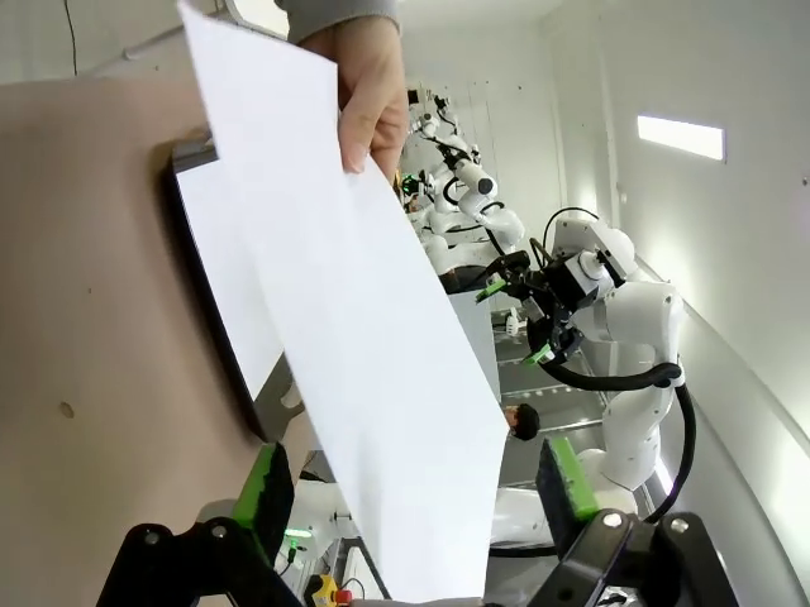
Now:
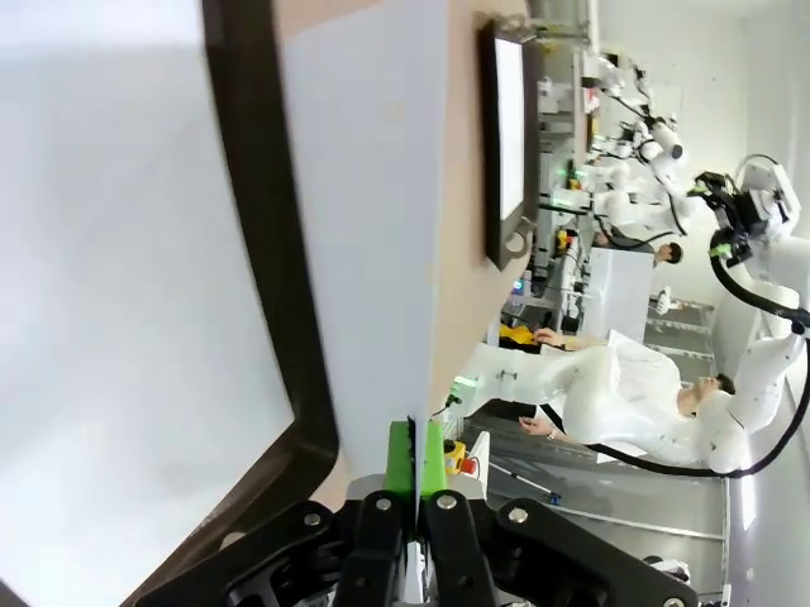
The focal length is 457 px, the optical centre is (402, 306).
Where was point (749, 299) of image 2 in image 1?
[593, 384]
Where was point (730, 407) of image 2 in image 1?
[606, 472]
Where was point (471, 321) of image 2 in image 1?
hidden
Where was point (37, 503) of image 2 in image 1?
out of view
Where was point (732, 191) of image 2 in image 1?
[541, 264]
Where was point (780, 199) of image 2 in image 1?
[606, 260]
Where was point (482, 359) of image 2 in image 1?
[308, 509]
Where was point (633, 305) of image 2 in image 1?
[481, 346]
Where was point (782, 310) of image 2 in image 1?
[636, 381]
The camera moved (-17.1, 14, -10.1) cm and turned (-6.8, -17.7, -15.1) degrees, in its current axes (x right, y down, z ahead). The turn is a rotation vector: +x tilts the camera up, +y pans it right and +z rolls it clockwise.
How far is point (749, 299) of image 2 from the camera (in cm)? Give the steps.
In image 1: (593, 384)
Lens distortion: too large to triangulate
Depth ~ 58.7 cm
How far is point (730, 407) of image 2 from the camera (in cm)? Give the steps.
In image 1: (606, 472)
Lens distortion: too large to triangulate
Depth ~ 78.5 cm
